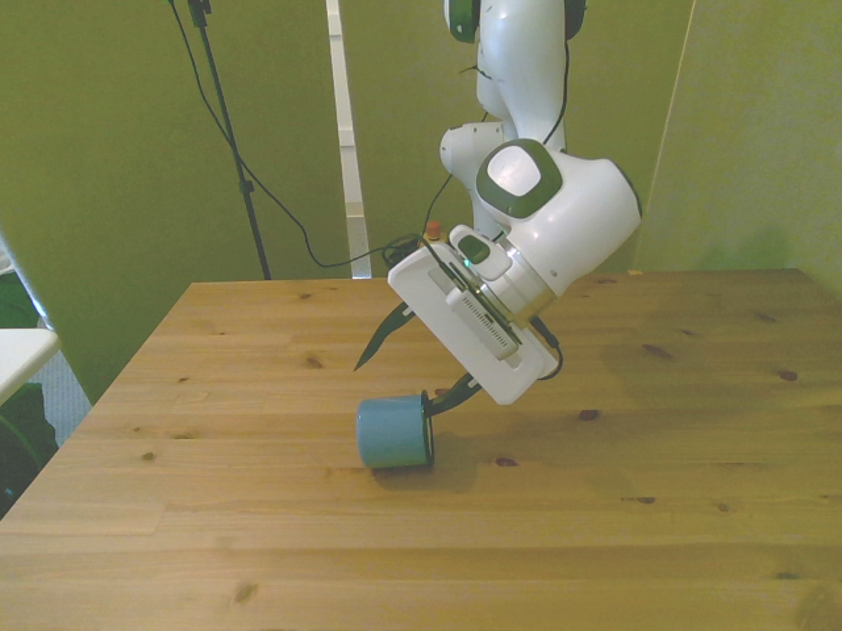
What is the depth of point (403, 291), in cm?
55.9
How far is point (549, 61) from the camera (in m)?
0.640
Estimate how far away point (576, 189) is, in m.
0.514
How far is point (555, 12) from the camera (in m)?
0.627
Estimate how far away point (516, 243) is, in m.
0.527
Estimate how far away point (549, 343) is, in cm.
56.8
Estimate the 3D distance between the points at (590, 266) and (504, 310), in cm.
9.6
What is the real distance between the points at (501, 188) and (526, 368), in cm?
19.3
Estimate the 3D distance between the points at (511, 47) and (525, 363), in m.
0.388
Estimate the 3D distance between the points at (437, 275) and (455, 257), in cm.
3.1
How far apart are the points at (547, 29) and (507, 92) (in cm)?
8.8
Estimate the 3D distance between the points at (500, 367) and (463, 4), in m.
0.548
